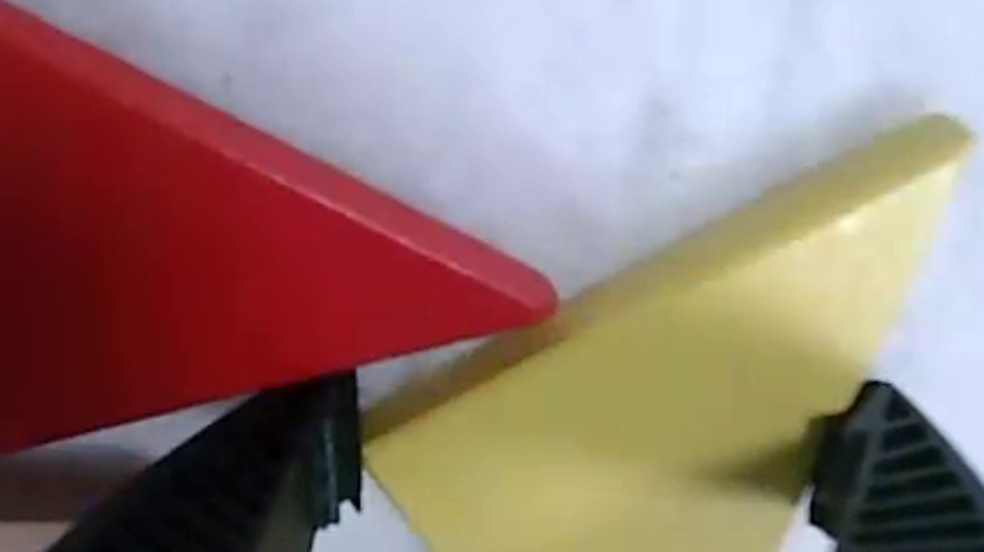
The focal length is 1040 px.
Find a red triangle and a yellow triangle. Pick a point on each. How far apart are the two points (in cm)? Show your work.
Red triangle: pixel (65, 250), depth ≈ 10.6 cm
Yellow triangle: pixel (601, 472), depth ≈ 11.9 cm
Difference across the image ≈ 6.2 cm
Depth difference = 11.9 − 10.6 = 1.3 cm
Total distance = √(difference across the image² + depth difference²) = √(6.2² + 1.3²) = 6.3 cm
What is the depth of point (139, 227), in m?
0.10
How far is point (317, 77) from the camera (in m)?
0.11
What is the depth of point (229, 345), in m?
0.11
